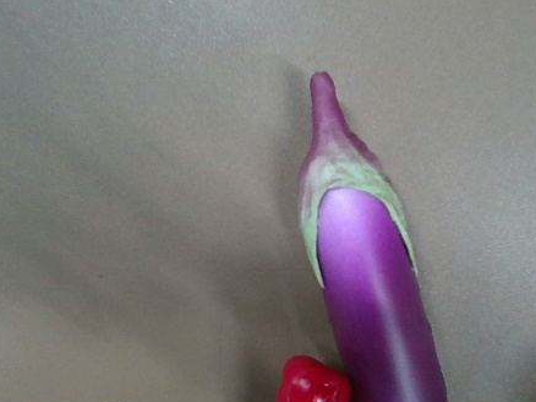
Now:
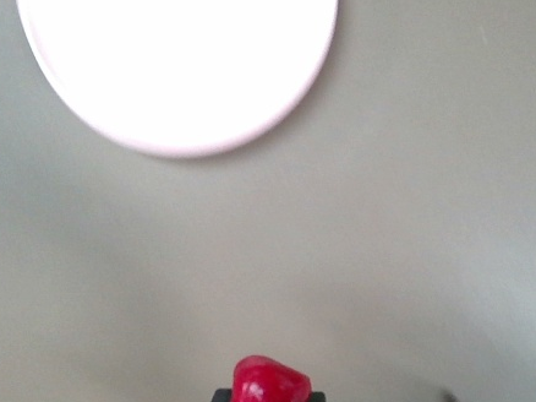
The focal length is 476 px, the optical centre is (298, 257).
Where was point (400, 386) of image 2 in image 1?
[208, 28]
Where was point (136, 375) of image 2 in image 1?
out of view
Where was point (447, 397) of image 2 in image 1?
[292, 64]
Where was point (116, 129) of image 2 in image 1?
out of view
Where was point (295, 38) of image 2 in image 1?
out of view
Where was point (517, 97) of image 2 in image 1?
out of view
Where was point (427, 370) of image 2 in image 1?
[261, 2]
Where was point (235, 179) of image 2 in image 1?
out of view
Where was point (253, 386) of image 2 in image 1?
moved
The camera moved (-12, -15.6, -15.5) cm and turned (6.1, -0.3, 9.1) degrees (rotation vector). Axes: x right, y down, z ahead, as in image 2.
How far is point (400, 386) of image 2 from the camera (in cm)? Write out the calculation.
Match in image 1: (208, 28)
Lens distortion: small
Corrected for the turn = (208, 28) rotated by (-6.1, 0.3, -9.1) degrees = (185, 103)
Parallax in y = 103 − 386 = -283 px
Pixels from centre = 103 − 257 = -154 px
Depth = (focal length × move down − pixels from centre × move ahead) / parallax = (476 × (-15.6) − (-154) × (-15.5)) / (-283) = (-7425.6 − 2387) / (-283) = -9812.6 / (-283) = 34.7 cm
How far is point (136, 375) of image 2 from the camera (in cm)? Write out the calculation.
Match in image 1: out of view, so can't triangulate
Depth ≈ 34.7 cm
